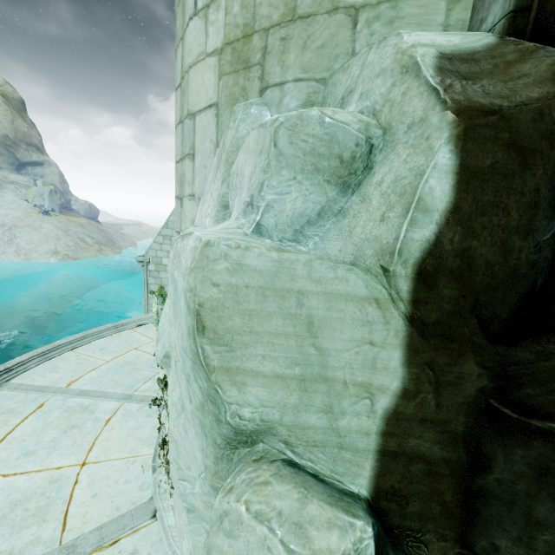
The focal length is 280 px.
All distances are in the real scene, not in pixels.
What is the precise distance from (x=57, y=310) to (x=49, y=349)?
33.8 m

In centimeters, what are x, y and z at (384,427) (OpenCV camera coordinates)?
(44, 61, 113)

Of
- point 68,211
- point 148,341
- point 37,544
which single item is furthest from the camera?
point 68,211

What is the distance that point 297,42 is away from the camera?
1794mm

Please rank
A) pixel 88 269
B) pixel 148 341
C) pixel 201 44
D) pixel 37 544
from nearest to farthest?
pixel 201 44 < pixel 37 544 < pixel 148 341 < pixel 88 269

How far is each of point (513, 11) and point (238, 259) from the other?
64.0 inches

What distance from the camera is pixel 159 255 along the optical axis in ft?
37.7

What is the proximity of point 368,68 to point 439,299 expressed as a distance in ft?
4.02

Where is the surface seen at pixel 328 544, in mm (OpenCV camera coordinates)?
(152, 798, 830)

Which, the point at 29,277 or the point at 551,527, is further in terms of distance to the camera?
the point at 29,277

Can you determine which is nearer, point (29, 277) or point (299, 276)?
point (299, 276)

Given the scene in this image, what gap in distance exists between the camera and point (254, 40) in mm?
1972

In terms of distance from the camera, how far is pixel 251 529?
88cm

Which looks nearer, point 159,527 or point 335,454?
point 335,454

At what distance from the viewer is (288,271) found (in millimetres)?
1118

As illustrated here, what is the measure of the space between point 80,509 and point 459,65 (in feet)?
18.5

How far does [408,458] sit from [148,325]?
9.48 metres

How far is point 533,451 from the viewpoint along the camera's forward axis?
37.6 inches

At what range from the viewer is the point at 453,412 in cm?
110

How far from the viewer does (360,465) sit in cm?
115

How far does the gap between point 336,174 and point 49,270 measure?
49520 mm

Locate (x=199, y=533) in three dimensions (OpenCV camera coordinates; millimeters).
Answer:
(-563, 1860, 2014)

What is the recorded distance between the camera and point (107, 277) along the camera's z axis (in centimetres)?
4300
